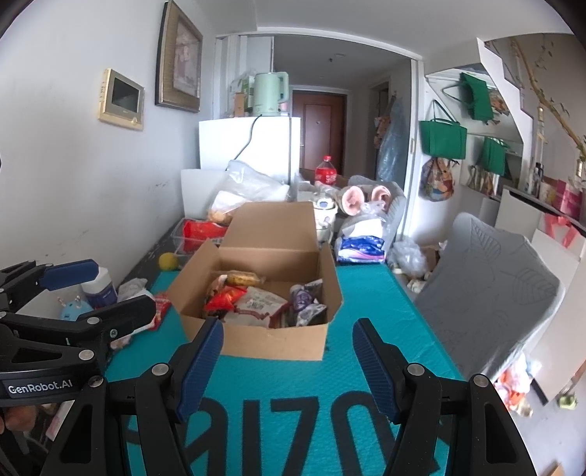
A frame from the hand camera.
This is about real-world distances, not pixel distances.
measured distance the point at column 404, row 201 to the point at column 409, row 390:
73.5 cm
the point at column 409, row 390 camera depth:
6.6 cm
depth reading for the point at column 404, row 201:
70.8 cm
